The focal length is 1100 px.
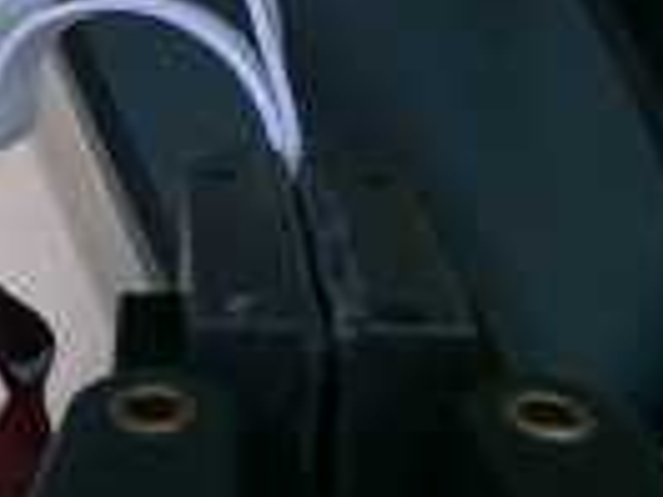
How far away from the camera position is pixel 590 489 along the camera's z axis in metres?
0.07

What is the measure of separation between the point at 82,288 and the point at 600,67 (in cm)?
15.6

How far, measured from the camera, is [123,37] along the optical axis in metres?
0.28

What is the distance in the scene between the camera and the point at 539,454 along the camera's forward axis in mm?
69

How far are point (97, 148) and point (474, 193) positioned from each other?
0.10 meters

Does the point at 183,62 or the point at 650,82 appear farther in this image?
the point at 650,82

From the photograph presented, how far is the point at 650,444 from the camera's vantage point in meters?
0.07

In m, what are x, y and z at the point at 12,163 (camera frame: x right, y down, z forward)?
(-0.081, -0.022, 0.270)

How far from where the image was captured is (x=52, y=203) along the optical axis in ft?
0.89

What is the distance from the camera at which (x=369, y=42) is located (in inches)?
11.75

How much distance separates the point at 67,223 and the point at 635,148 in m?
0.15

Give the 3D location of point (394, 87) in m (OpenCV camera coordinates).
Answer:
(0.016, -0.044, 0.297)

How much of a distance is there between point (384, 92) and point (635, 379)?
0.10 meters

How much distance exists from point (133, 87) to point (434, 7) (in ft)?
0.29

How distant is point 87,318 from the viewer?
0.869 ft

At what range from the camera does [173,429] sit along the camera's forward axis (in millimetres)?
69

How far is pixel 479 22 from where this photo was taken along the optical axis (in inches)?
12.11

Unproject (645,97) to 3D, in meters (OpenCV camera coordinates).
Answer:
(0.085, -0.042, 0.314)
